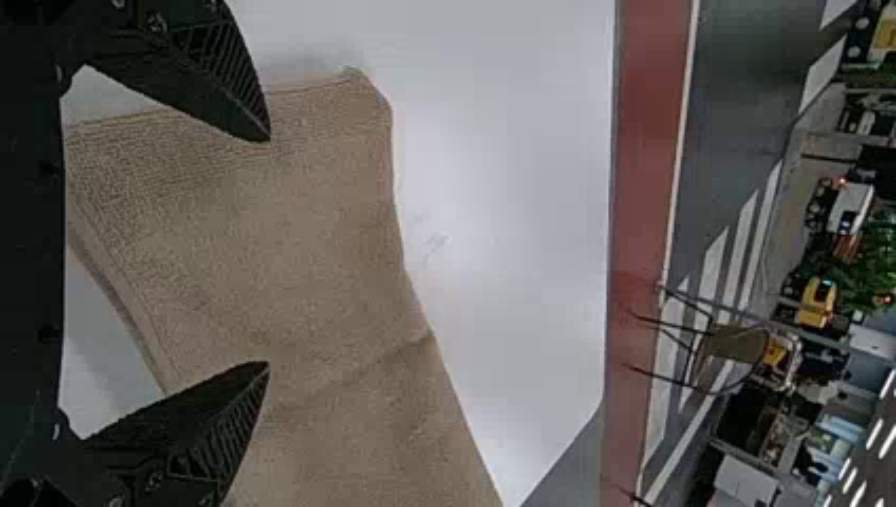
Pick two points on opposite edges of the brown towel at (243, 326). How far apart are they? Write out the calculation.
Physical span ≈ 16.8 cm
Edges: (143, 354), (408, 281)
Span in pixels = √((408 − 143)² + (354 − 281)²) = 275 px
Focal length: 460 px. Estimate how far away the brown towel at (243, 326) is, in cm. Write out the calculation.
Depth = focal length × physical span / span in pixels = 460 × 16.8 / 275 = 28.1 cm
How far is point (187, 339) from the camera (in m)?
0.255
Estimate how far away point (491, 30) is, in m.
0.363
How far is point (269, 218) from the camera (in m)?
0.264
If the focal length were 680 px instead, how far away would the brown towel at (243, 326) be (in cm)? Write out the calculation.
Depth = focal length × physical span / span in pixels = 680 × 16.8 / 275 = 41.5 cm
